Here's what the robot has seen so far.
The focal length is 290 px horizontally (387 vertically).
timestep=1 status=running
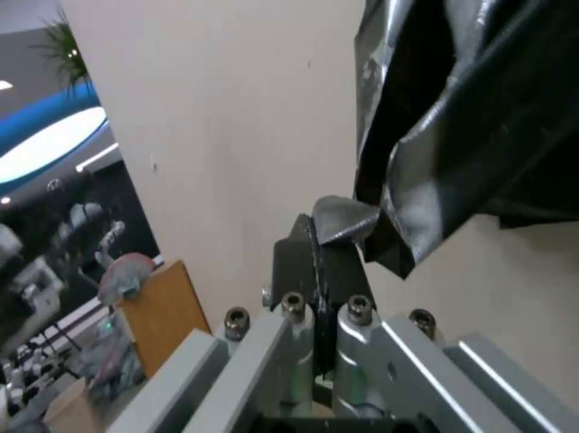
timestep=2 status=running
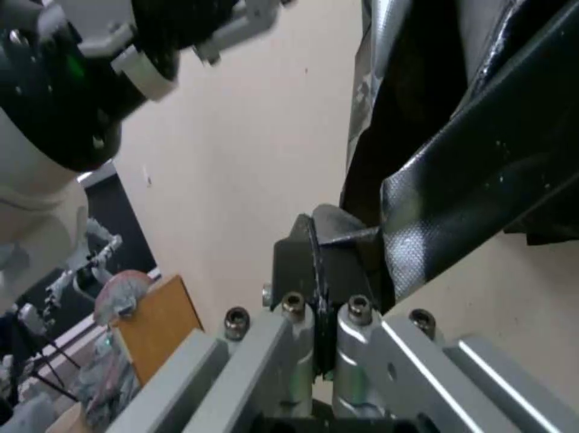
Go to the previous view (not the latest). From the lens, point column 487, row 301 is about 41.0 cm away.
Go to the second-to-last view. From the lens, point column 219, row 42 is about 63.8 cm away.
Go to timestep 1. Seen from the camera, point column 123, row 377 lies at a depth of 169.3 cm.
